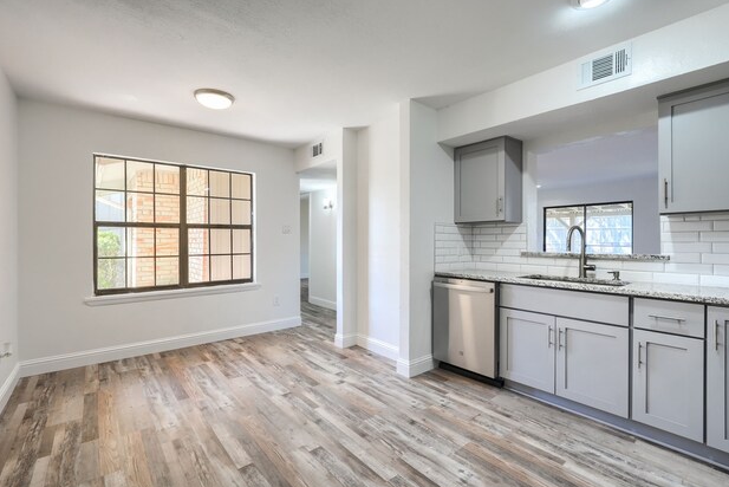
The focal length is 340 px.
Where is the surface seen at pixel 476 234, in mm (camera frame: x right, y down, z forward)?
(1212, -95, 3676)

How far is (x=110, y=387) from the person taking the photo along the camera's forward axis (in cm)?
293

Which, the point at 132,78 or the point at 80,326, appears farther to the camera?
the point at 80,326

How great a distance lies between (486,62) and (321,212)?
4.46 m

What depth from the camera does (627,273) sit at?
2.63 m

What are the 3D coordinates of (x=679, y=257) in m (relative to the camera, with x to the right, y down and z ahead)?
(2.22, 0.10, 2.38)

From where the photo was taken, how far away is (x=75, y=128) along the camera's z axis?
3.39m

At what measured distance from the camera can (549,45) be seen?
7.30 feet

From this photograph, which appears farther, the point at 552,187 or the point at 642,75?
the point at 552,187

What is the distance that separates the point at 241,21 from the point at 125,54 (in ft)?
3.24

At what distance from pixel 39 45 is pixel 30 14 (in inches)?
15.5

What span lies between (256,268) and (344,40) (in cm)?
314

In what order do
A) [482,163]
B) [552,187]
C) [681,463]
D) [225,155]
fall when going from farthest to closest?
1. [552,187]
2. [225,155]
3. [482,163]
4. [681,463]

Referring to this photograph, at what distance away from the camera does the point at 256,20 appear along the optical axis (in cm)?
201

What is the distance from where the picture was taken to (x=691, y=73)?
1969 mm

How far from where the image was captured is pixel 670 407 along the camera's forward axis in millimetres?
1978

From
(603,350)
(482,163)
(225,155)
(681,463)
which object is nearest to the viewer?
(681,463)

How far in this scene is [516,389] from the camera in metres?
2.76

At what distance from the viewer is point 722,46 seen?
1.85m

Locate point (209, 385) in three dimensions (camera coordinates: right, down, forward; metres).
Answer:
(-1.32, 1.22, 2.95)

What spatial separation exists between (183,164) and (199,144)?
0.30 m

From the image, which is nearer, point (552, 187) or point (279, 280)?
point (279, 280)

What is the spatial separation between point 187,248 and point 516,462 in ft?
12.8
